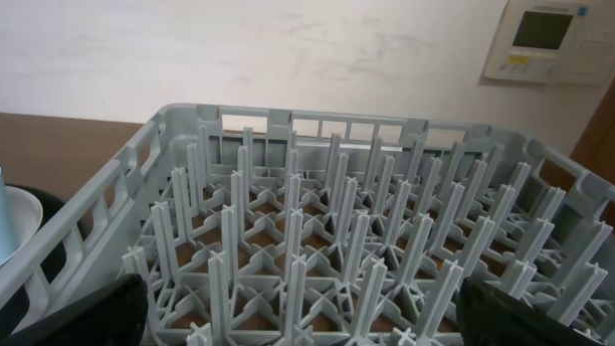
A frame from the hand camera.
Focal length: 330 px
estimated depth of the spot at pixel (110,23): 51.8 centimetres
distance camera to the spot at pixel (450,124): 44.0 centimetres
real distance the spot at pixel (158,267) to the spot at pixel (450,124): 39.0 centimetres
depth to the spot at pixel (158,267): 29.3 centimetres
